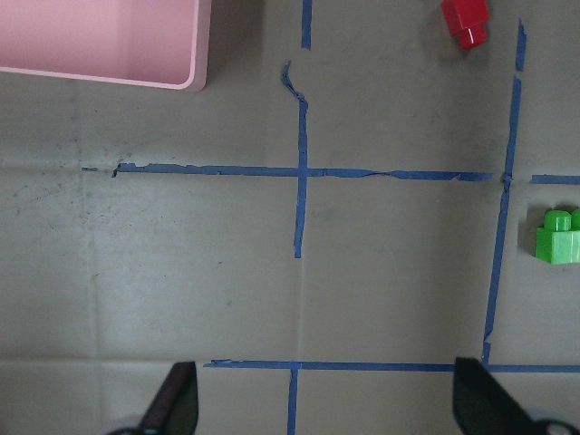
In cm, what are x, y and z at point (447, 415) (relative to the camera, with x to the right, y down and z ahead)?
(20.1, 25.6, 54.3)

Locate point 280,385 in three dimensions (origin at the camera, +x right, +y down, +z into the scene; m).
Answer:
(-0.014, 0.212, 0.531)

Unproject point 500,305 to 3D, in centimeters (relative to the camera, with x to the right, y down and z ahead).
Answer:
(25.7, 10.9, 51.8)

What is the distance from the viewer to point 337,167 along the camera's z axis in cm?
48.4

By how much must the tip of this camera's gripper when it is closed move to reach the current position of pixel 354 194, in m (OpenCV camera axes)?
(0.061, -0.085, 0.330)

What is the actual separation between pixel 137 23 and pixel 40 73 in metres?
0.13

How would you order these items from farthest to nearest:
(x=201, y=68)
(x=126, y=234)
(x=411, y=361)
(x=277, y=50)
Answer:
(x=411, y=361), (x=126, y=234), (x=277, y=50), (x=201, y=68)

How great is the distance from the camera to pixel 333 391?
21.03 inches

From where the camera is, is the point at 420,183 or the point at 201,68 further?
the point at 420,183

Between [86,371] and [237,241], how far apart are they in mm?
253

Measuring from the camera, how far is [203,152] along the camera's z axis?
1.570 feet

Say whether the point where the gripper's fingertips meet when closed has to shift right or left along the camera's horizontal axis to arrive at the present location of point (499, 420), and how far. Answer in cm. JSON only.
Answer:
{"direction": "right", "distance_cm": 4.4}

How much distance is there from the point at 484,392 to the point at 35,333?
1.791 feet

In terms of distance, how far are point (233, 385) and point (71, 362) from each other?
20.3 cm

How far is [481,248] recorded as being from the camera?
504 millimetres

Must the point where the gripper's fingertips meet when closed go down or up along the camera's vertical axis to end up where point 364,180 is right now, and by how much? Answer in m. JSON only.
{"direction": "up", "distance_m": 0.100}

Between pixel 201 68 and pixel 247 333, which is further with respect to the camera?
pixel 247 333

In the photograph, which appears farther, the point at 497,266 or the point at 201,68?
the point at 497,266

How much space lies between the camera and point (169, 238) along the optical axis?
496mm

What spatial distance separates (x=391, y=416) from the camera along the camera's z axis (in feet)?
1.78

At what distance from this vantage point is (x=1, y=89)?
462 mm

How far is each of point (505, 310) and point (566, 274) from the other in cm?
8.6

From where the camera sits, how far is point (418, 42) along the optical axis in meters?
0.46

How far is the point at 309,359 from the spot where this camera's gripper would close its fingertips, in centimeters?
38.5

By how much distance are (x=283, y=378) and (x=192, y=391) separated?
41.5cm

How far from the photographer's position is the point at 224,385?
530mm

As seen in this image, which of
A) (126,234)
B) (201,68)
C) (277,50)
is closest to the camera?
(201,68)
